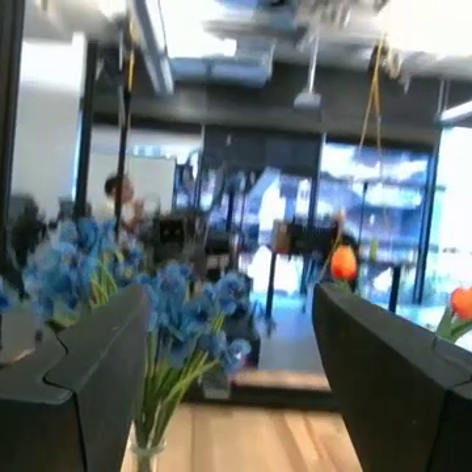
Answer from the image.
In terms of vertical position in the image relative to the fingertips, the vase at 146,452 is further down.
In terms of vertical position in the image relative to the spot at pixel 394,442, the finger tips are further up.
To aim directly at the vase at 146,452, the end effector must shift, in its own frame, down.
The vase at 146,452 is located 322 millimeters from the end effector's fingertips.
